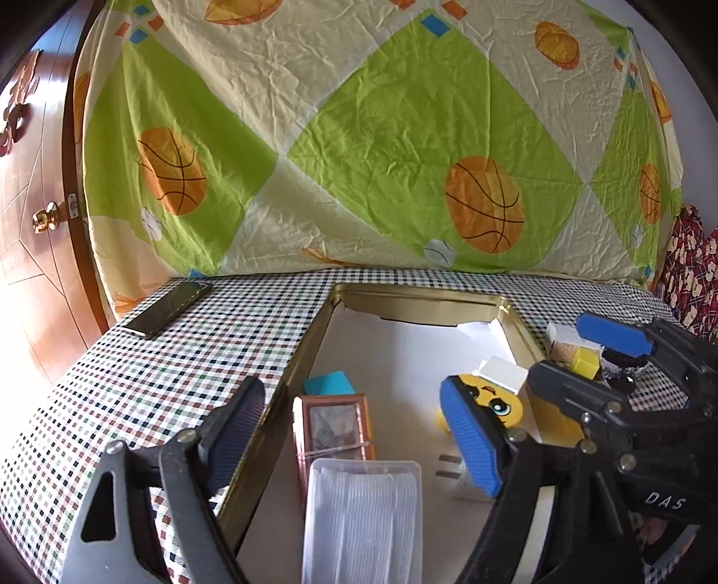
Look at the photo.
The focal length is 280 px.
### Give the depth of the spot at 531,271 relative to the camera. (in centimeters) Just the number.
43.8

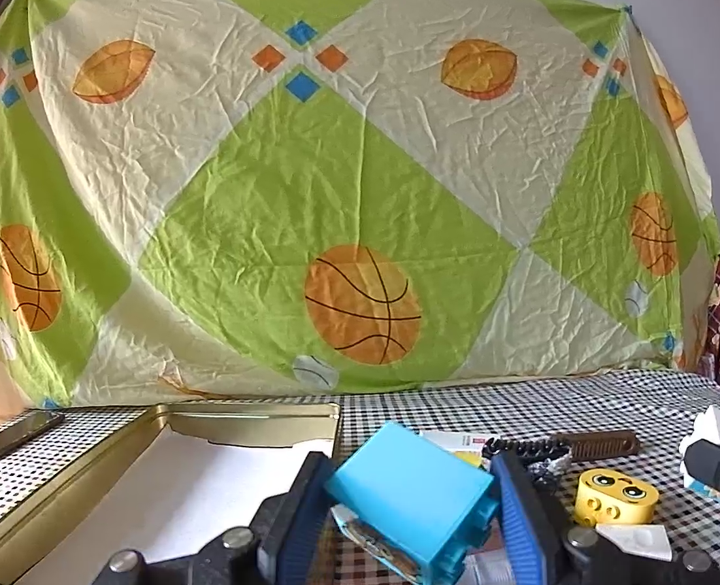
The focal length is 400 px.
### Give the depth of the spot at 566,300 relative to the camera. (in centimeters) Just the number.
56.2

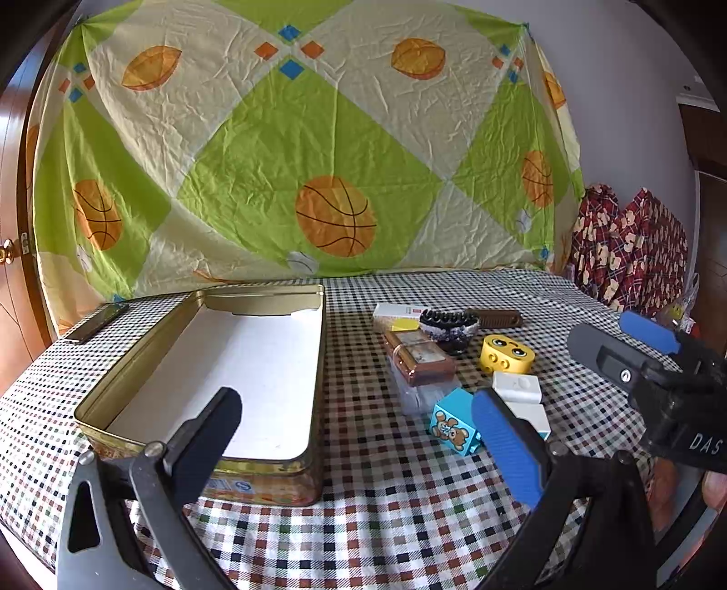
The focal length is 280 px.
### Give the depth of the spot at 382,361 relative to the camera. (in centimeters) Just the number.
29.6

